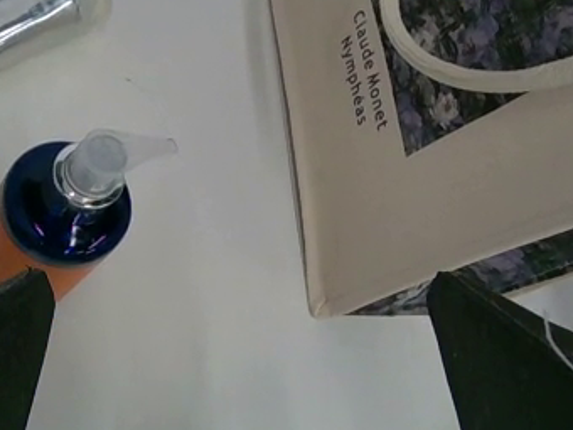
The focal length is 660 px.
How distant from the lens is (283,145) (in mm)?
533

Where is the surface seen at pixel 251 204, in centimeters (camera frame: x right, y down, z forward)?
(-2.6, -0.8, 49.3)

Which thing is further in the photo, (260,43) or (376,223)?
(260,43)

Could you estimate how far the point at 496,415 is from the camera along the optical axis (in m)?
0.115

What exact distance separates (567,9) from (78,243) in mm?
307

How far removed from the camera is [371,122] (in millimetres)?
491

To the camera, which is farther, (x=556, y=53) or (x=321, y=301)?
(x=321, y=301)

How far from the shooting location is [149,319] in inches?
16.34

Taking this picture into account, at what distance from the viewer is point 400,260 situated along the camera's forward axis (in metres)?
0.455

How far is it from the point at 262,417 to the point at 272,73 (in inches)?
11.03

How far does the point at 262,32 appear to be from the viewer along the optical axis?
0.566 m

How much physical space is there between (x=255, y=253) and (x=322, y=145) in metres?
0.110

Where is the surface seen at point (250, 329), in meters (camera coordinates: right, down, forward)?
(-0.025, 0.079, 0.454)

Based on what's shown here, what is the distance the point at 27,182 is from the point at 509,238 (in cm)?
27.3

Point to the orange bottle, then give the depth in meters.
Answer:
(49,223), 0.261 meters

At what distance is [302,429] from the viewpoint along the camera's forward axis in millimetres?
449

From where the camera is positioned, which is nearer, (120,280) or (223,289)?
(120,280)

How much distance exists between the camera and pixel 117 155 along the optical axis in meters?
0.240
